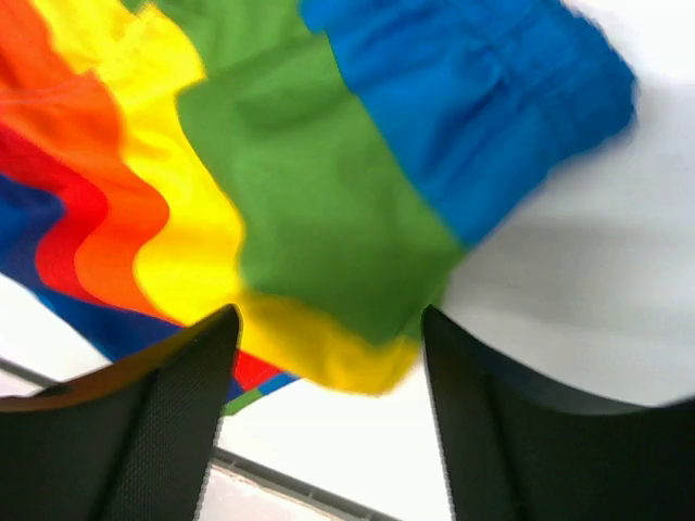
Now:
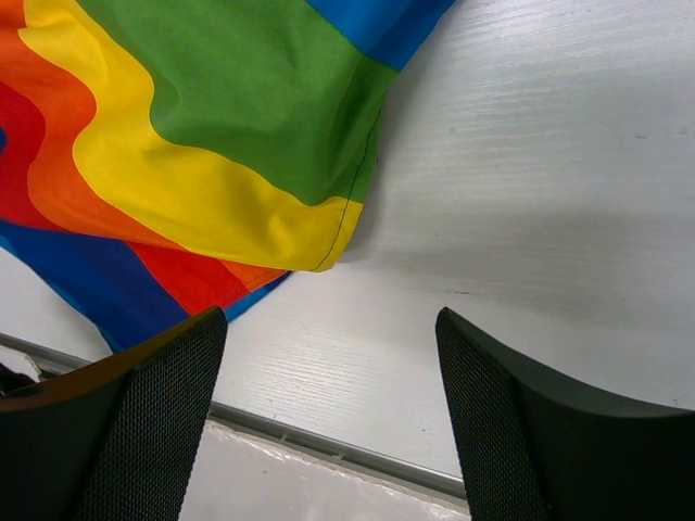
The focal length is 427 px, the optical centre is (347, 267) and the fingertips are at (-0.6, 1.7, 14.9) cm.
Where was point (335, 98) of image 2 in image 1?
[432, 275]
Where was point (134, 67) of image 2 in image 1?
[223, 204]
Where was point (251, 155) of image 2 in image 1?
[331, 304]
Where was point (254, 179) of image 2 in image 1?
[325, 319]
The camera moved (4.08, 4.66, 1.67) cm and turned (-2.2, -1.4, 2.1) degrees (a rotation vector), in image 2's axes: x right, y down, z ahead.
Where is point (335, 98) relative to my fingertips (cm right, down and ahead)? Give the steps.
Match in image 1: (432, 275)
Lens distortion: small
Without the rotation = (432, 275) rotated by (2.2, 1.4, -2.1) degrees = (443, 255)
Shift in y = 255 − 98 = 157 px
Pixels from centre = 255 − 267 = -12 px
Depth = (focal length × move down − pixels from centre × move ahead) / shift = (427 × 4.66 − (-12) × 1.67) / 157 = (1989.82 − (-20.04)) / 157 = 2009.86 / 157 = 12.8 cm
Right of the camera = (x − centre x) × depth / focal length = (335 − 347) × 12.8 / 427 = -0.4 cm
Down from the camera = (y − centre y) × depth / focal length = (98 − 267) × 12.8 / 427 = -5.1 cm
From the fingertips = (right, down, depth) − fingertips = (-0.4, -5.1, 12.8) − (-0.6, 1.7, 14.9) = (0.2, -6.8, -2.1) cm
Is that point where the fingertips would close? no
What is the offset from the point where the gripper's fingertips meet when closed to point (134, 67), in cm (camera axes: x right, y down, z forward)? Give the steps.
Match in image 1: (223, 204)
Lens distortion: small
Without the rotation = (223, 204) rotated by (2.2, 1.4, -2.1) degrees = (231, 192)
Shift in y = 192 − 67 = 125 px
Pixels from centre = 192 − 267 = -75 px
Depth = (focal length × move down − pixels from centre × move ahead) / shift = (427 × 4.66 − (-75) × 1.67) / 125 = (1989.82 − (-125.25)) / 125 = 2115.07 / 125 = 16.9 cm
Right of the camera ≈ -8.5 cm
Down from the camera ≈ -8.1 cm
From the fingertips = (right, down, depth) − fingertips = (-8.5, -8.1, 16.9) − (-0.6, 1.7, 14.9) = (-7.9, -9.8, 2.0) cm
Is that point where the fingertips would close? no
